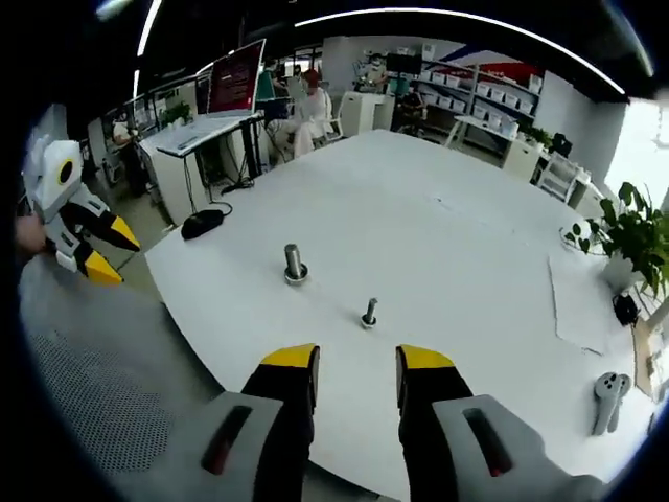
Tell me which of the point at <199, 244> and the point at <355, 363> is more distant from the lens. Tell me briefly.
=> The point at <199, 244> is more distant.
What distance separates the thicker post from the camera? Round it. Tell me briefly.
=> Depth: 32 cm.
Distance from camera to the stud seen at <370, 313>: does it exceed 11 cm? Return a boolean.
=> True
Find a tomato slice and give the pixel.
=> I can't spot any tomato slice.
